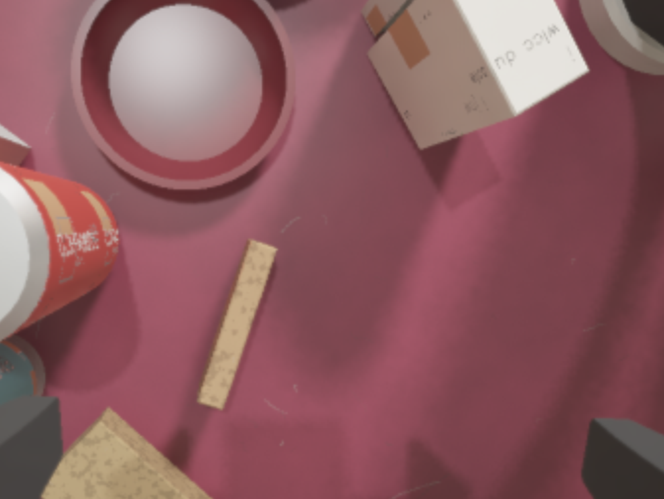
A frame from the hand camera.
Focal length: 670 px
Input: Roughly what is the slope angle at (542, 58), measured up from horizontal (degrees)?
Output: 0°.
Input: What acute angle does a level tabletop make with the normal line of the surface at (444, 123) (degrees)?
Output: 0°.
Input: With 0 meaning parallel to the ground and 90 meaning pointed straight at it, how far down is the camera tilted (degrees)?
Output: 80°.
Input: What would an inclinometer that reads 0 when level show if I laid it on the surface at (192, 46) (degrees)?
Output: 0°.
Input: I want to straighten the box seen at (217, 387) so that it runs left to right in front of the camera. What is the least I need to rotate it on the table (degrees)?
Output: 71°.
